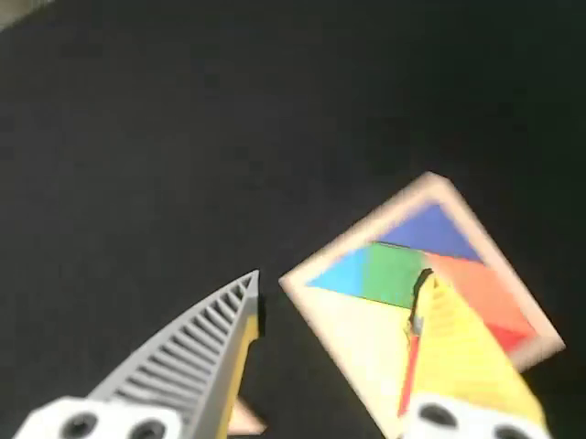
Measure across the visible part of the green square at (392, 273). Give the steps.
Actual size ≈ 3.6 cm
Endpoints: (386, 302), (398, 247)
Size in the image = √((398 - 386)² + (302 - 247)²) = 56 px
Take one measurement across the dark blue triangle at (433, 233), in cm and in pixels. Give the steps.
Actual size ≈ 3.0 cm
Endpoints: (429, 252), (440, 205)
Size in the image = √((440 - 429)² + (252 - 205)²) = 48 px
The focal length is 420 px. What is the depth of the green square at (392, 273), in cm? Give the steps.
Distance from the camera = focal length · actual size / size in the image = 420 · 3.6 / 56 = 27.0 cm
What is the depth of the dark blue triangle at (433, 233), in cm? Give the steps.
Distance from the camera = focal length · actual size / size in the image = 420 · 3.0 / 48 = 26.2 cm
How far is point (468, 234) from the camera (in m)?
0.261
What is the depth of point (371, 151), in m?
0.268
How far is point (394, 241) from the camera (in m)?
0.265
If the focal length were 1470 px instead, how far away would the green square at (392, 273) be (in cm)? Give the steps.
Distance from the camera = focal length · actual size / size in the image = 1470 · 3.6 / 56 = 94.5 cm
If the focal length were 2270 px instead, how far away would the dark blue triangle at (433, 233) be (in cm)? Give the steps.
Distance from the camera = focal length · actual size / size in the image = 2270 · 3.0 / 48 = 141.9 cm
